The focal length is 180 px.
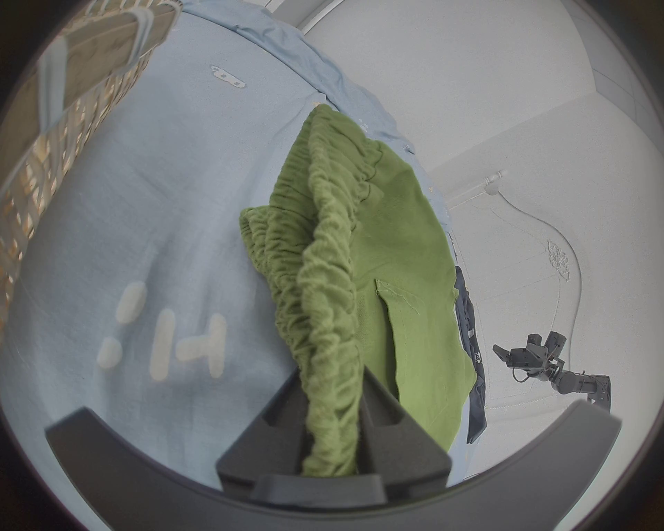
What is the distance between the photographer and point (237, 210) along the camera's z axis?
0.090 meters

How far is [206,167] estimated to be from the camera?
8.2 cm

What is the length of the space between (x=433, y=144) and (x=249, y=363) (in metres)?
1.862

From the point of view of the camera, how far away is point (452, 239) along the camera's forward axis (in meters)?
1.018

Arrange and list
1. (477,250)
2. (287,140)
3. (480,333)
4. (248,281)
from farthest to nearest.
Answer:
(477,250) > (480,333) > (287,140) > (248,281)

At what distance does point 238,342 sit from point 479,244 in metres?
1.234

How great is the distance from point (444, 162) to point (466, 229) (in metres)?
0.868

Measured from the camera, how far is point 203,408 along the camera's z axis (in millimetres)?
48

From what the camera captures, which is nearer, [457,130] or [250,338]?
[250,338]

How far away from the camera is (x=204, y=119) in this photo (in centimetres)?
8.8

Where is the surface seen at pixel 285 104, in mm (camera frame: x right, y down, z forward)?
(-59, -207, 177)

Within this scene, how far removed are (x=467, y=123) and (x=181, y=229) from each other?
75.92 inches

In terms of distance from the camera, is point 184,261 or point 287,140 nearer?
point 184,261

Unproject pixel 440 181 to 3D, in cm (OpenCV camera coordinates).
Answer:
(96.0, -74.0, 133.2)

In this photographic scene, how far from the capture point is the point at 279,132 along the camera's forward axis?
146mm

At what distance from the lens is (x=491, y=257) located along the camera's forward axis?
0.793 metres

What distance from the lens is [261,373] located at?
0.234ft

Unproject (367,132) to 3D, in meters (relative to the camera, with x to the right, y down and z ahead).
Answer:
(0.094, -0.348, 0.394)

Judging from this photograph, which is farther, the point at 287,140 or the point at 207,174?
the point at 287,140

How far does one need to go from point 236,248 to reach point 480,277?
1.138m

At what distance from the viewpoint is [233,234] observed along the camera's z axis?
8.5cm

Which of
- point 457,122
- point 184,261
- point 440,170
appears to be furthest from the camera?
point 440,170
